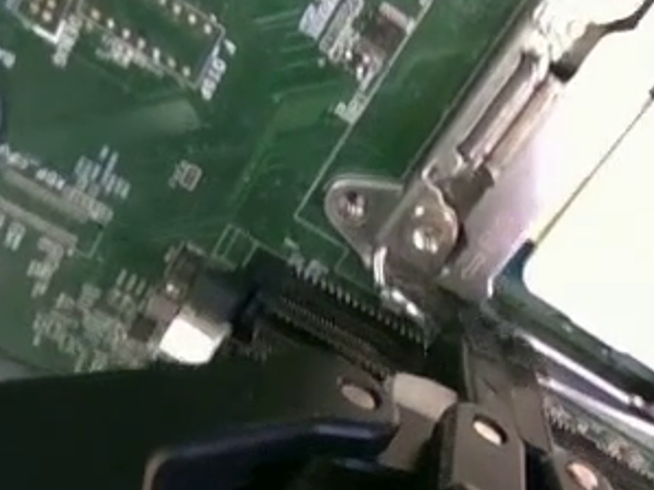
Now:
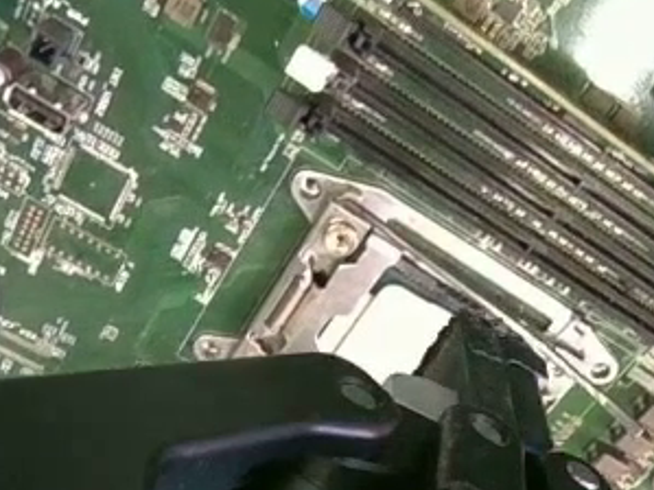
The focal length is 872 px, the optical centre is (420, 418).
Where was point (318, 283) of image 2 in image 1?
[559, 74]
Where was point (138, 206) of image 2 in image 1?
out of view
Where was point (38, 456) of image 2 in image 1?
on the gripper
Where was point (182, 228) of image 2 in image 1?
out of view
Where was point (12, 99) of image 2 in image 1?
out of view
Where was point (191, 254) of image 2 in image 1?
[335, 27]
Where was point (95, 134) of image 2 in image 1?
out of view
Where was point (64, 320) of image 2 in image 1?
[112, 152]
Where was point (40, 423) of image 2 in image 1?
on the gripper
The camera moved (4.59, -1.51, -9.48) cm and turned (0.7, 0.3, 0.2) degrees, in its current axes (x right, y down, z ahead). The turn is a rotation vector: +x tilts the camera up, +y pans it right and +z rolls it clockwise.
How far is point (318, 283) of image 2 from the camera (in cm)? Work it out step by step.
In image 1: (559, 74)
Lens distortion: small
Without the rotation = (559, 74) rotated by (-0.7, -0.3, -0.2) degrees = (553, 86)
Parallax in x = 553 - 318 = 235 px
Pixels from centre = 553 - 420 = 133 px
Depth = (focal length * move right - pixels from centre * move ahead) / parallax = (872 * 4.59 - 133 * (-9.48)) / 235 = (4002.48 - (-1260.84)) / 235 = 5263.32 / 235 = 22.4 cm
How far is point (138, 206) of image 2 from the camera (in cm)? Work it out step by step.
In image 1: out of view, so can't triangulate
Depth ≈ 21.9 cm
